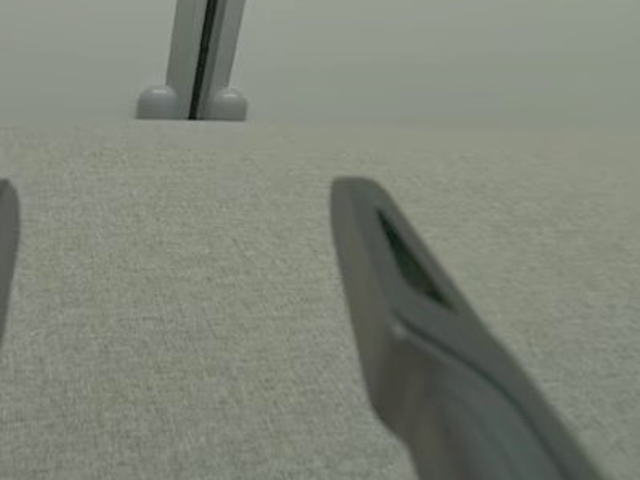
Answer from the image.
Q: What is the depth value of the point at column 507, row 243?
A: Approx. 0.387 metres
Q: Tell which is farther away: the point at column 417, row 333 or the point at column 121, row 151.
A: The point at column 121, row 151
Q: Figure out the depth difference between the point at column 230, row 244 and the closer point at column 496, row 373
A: Approx. 0.252 metres
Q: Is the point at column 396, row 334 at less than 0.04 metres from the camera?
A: No
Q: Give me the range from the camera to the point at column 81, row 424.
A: Approx. 0.235 metres
